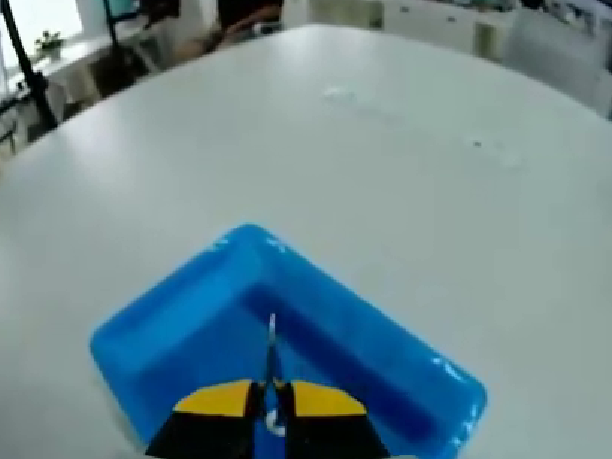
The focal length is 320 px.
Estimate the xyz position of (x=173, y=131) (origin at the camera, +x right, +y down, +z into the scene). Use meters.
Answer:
(-0.183, -0.139, 0.402)

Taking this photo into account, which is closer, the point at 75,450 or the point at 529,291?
the point at 75,450

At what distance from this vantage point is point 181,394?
16.2 cm

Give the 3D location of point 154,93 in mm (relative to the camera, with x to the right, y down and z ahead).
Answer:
(-295, -276, 537)

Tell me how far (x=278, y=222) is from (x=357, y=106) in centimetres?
25.7

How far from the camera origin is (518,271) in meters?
0.222

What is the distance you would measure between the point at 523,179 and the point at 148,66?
220.6 cm

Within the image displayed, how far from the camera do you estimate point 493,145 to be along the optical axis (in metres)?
0.360

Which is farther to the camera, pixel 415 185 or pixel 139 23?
pixel 139 23

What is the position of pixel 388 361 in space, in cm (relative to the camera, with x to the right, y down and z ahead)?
(4.5, 6.9, 15.3)

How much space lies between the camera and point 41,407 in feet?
0.460

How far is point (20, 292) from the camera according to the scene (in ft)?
0.687

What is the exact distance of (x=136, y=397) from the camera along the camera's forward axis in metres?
0.124

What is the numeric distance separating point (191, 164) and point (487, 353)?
1.112ft

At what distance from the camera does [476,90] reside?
19.97 inches

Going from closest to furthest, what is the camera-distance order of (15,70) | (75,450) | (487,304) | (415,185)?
1. (75,450)
2. (487,304)
3. (415,185)
4. (15,70)

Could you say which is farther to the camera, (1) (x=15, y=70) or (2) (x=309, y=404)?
(1) (x=15, y=70)

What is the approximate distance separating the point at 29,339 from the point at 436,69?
2.601 feet

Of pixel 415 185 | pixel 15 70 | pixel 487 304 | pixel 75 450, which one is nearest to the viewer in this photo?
pixel 75 450

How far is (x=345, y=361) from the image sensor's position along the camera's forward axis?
17.6 cm

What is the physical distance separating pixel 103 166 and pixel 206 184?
0.575 ft

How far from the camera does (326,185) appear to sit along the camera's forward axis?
0.992 feet

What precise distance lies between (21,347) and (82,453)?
0.117 metres
